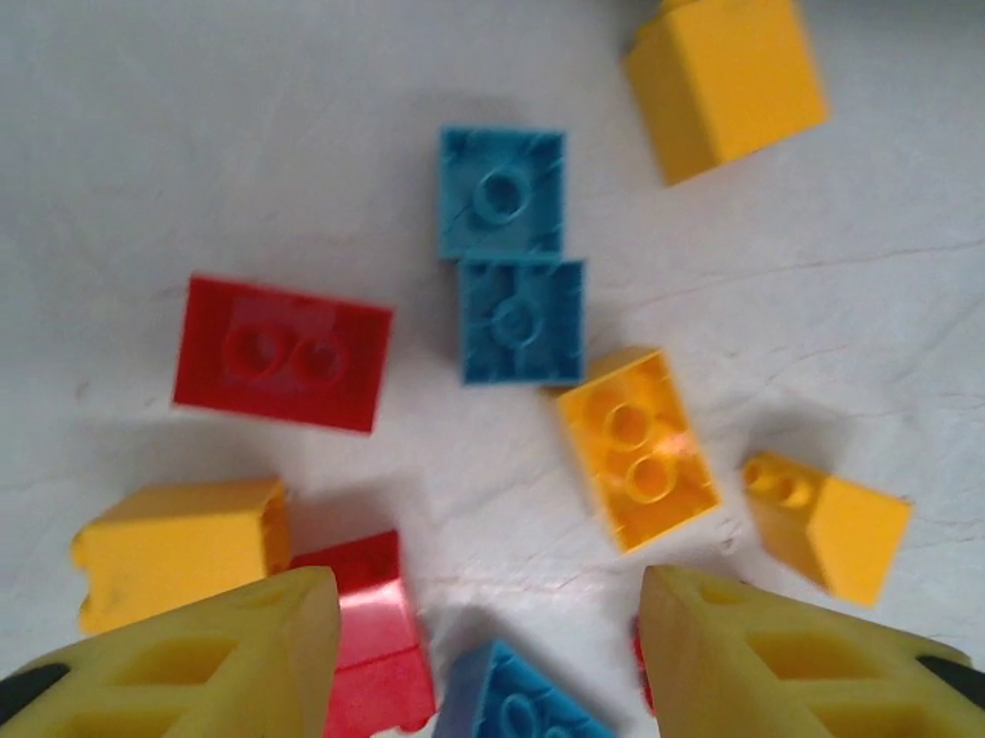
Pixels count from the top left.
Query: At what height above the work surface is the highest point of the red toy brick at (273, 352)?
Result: around 2.5 cm
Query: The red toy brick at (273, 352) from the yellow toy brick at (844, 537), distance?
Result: around 15.8 cm
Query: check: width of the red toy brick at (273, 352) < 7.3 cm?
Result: yes
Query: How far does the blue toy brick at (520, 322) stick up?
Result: around 2.0 cm
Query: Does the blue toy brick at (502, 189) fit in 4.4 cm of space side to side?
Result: yes
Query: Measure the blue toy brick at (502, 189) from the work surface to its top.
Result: around 2.2 cm
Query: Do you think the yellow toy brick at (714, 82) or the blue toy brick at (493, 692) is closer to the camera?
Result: the yellow toy brick
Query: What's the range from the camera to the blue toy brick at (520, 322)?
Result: around 16.1 cm
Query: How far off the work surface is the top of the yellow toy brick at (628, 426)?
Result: around 2.3 cm
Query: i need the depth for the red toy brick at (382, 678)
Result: around 15.1 cm
